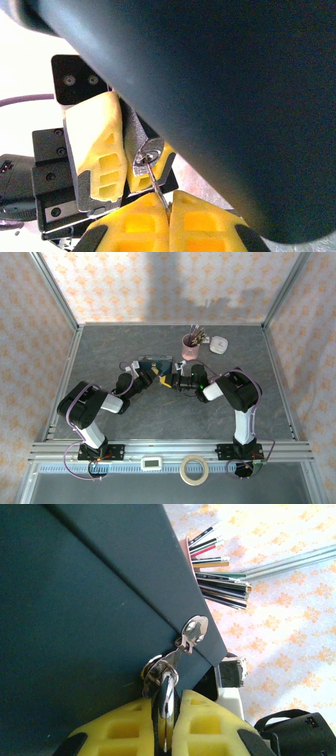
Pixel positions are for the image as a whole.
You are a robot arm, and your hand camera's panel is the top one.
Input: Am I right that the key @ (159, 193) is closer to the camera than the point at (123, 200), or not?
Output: yes
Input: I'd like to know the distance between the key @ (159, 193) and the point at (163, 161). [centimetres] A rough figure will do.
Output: 3 centimetres
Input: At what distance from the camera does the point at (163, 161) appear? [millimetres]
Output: 117 millimetres
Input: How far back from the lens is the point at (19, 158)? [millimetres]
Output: 205 millimetres
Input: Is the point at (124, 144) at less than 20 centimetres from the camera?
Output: yes
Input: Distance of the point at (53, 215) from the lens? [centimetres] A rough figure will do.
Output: 13 centimetres
